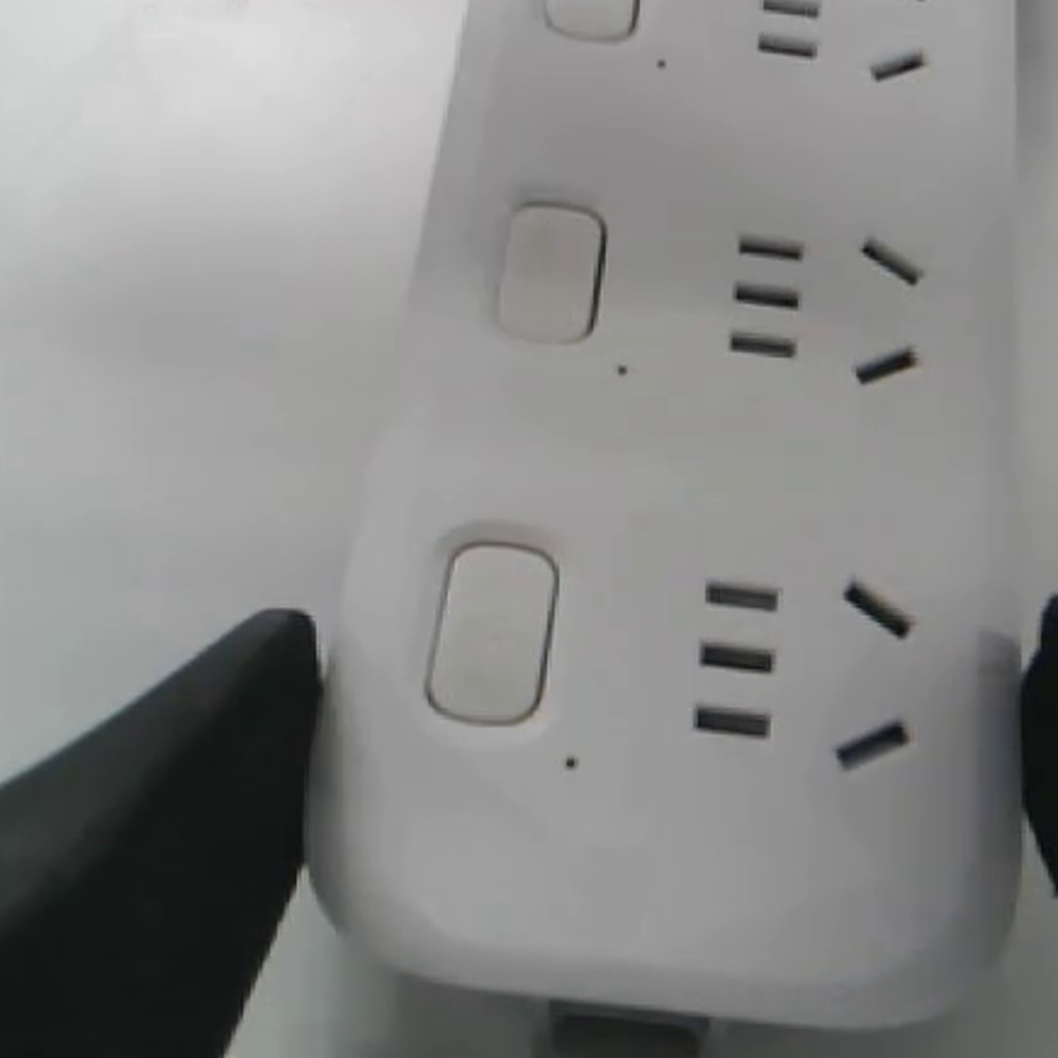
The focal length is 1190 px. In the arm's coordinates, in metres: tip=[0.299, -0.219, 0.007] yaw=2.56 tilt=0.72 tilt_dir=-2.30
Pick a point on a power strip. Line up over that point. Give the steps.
Power strip: at (694, 448)
Where the gripper would land: (678, 739)
Offset right in the picture ≈ 0.000 m
Offset up in the picture ≈ 0.027 m
Picture right, in the arm's axes = (cos(yaw), sin(yaw)) = (cos(2.56), sin(2.56)) = (-0.836, 0.549)
Picture up, in the arm's axes = (-sin(yaw), cos(yaw)) = (-0.549, -0.836)
Move = offset right * picture right + offset up * picture up = 0.000 * (-0.836, 0.549) + 0.027 * (-0.549, -0.836) = (-0.015, -0.023) m
Target = tip + move = (0.299, -0.219) + (-0.015, -0.023) = (0.284, -0.242) m
Distance to move = sqrt((-0.015)^2 + (-0.023)^2) = 0.027 m
Lined up before the move (within 0.02 m)? 0.027 >= 0.02, so no
